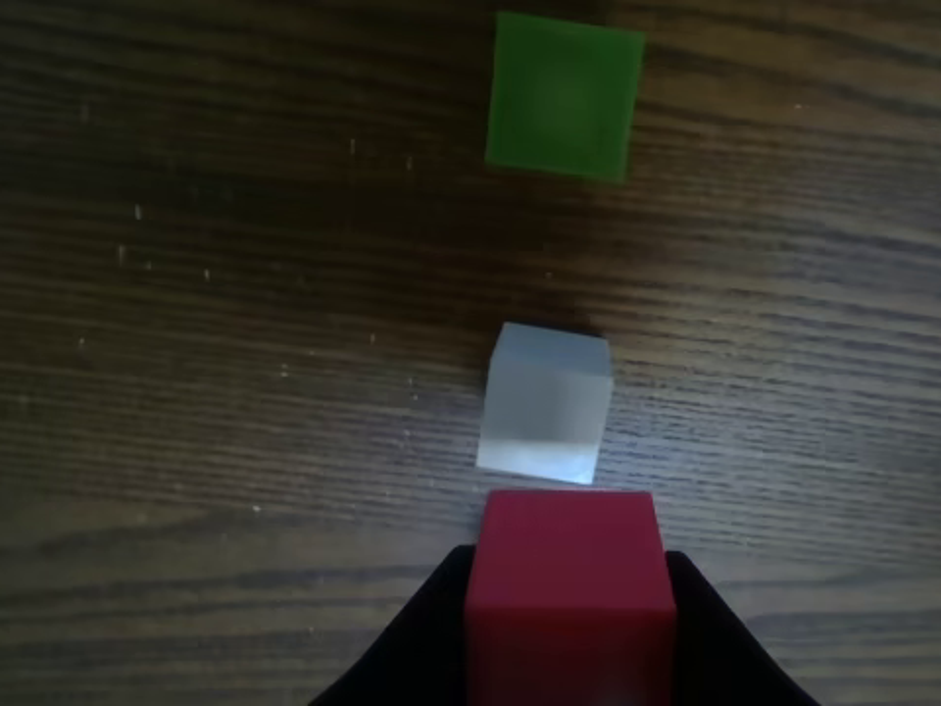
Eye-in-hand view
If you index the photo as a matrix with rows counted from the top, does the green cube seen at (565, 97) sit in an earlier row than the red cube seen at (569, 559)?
Yes.
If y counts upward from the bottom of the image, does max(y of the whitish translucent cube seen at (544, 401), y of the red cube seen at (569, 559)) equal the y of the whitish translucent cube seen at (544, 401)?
Yes.
